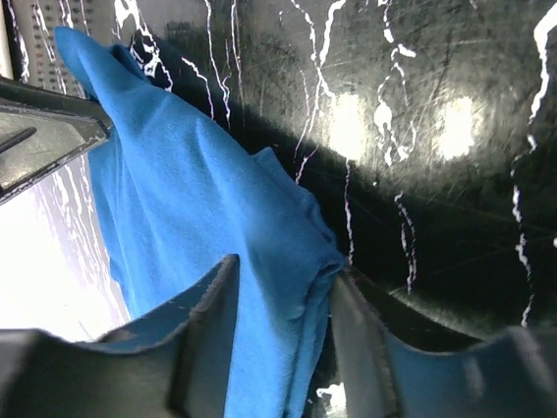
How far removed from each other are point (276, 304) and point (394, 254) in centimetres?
4.6

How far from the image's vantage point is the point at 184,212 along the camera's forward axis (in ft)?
0.599

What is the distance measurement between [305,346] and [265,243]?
0.047 meters

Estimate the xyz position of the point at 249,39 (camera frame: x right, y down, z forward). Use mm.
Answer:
(-11, -65, 148)

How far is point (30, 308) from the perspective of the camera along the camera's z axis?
0.744 m

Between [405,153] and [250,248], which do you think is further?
[250,248]

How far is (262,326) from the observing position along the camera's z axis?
15.4cm

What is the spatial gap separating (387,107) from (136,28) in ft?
0.524

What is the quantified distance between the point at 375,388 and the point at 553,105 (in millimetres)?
72

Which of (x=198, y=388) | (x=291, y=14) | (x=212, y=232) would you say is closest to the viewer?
(x=198, y=388)

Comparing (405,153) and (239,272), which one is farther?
(239,272)

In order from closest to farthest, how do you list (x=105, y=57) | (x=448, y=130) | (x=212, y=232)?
(x=448, y=130) < (x=212, y=232) < (x=105, y=57)

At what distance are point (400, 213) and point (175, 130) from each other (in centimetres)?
10.3

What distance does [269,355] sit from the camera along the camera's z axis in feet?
0.517

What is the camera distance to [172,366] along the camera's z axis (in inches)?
2.36

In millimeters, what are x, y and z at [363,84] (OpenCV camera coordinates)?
(26, -38, 118)

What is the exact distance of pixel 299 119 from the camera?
0.142 meters

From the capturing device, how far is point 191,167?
168 mm

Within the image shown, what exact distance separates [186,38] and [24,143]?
0.369ft

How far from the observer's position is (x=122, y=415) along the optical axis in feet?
0.166

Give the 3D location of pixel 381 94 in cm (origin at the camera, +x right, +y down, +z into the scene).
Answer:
(3.1, -3.4, 11.5)

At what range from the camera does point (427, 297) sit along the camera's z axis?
0.124 meters

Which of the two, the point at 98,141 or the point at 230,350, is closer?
the point at 230,350
